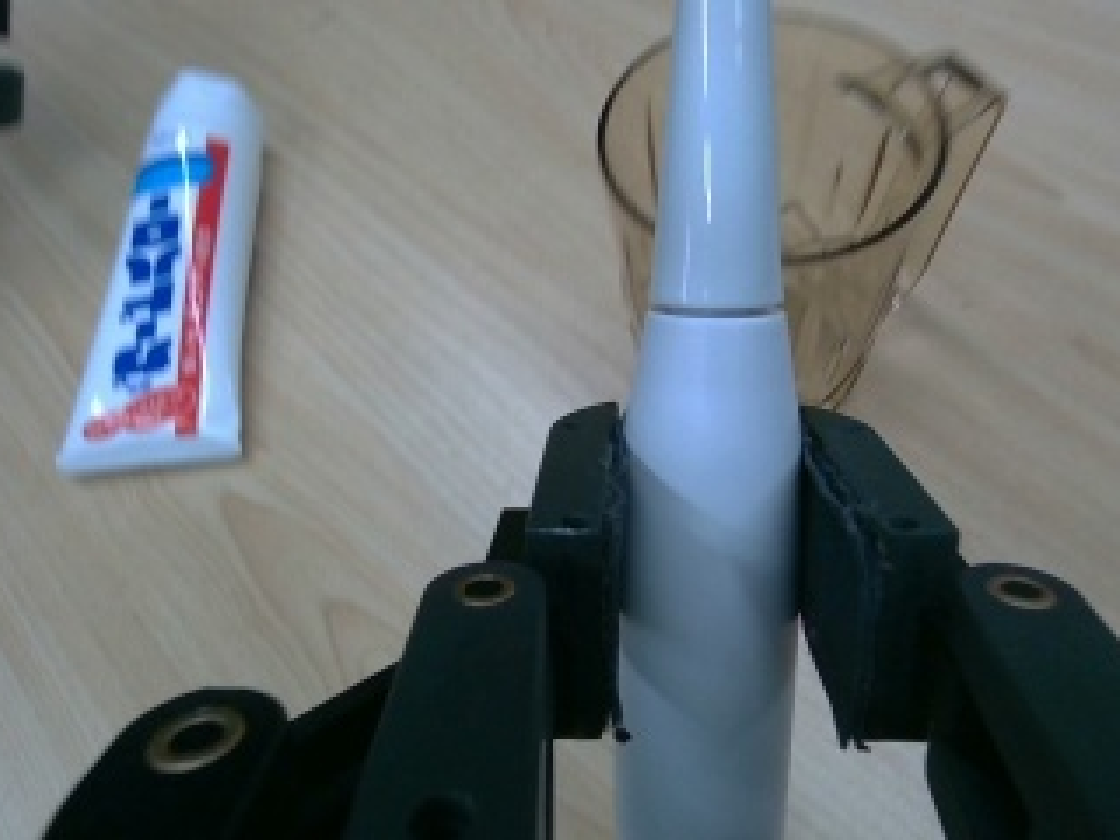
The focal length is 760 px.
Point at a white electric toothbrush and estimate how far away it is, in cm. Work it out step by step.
Pixel: (715, 411)
Endpoints: (628, 418), (796, 422)
Span in pixels = √((796 - 628)² + (422 - 418)²) = 168 px
Actual span ≈ 2.0 cm
Distance = focal length · actual span / span in pixels = 760 · 2.0 / 168 = 9.0 cm
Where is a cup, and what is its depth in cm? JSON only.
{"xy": [883, 113], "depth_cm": 18.6}
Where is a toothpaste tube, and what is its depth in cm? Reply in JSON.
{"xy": [152, 421], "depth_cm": 24.7}
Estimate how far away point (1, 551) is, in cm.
24.6
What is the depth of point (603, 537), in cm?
7.6
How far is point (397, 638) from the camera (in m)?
0.223
